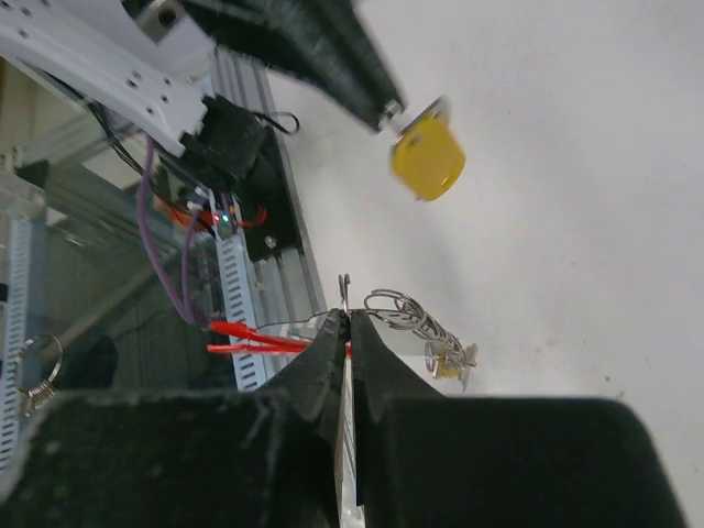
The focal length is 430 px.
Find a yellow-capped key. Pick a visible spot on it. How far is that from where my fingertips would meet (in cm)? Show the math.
Where the fingertips would meet: at (349, 317), depth ≈ 14.9 cm
Yellow-capped key: at (429, 158), depth ≈ 12.6 cm
Forward = object depth - fingertip depth = 12.6 - 14.9 = -2.3 cm
Right of the fingertips ≈ 2.4 cm
Down from the fingertips ≈ -4.9 cm
Straight-line distance = √(forward² + right² + down²) = √((-2.3)² + 2.4² + (-4.9)²) = 5.9 cm
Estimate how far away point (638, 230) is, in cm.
40.7
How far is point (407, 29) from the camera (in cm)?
58.6
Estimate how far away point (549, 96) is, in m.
0.48
